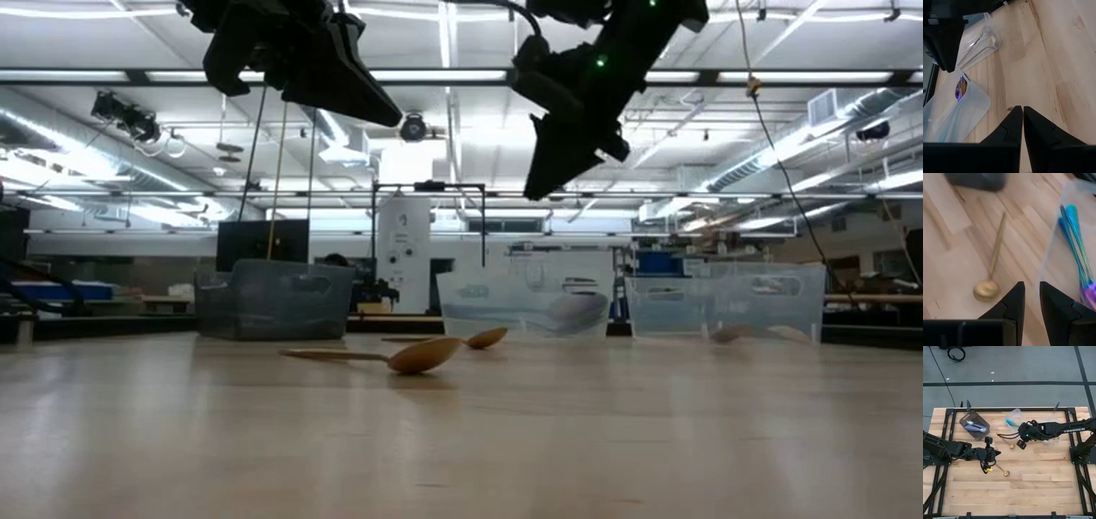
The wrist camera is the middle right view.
Q: Camera view: the gold spoon at (992,269) left or right of the gripper?
A: left
Q: Robot self-check: advance 0.2 m in gripper direction; still short of the gold spoon at (992,269)? Yes or no?
A: no
